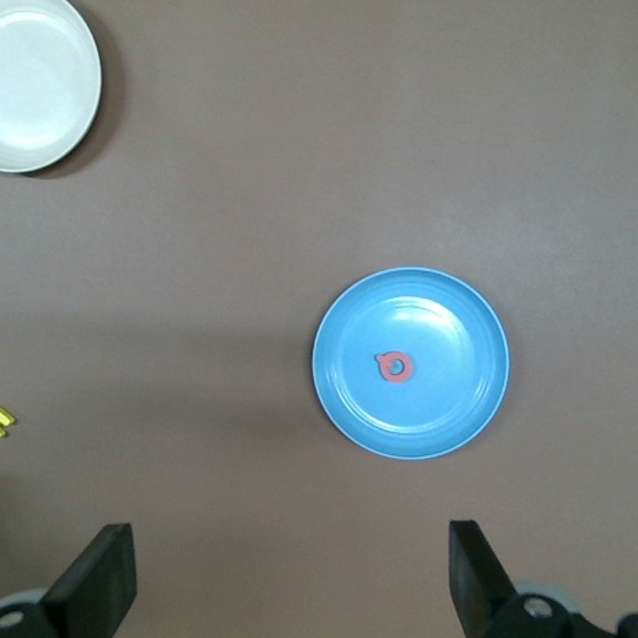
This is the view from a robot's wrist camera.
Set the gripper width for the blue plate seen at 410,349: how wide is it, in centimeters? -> 19.7
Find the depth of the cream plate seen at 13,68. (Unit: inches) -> 23.1
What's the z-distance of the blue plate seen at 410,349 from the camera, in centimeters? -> 56.0
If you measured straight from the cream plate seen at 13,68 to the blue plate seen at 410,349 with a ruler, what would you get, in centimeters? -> 53.5
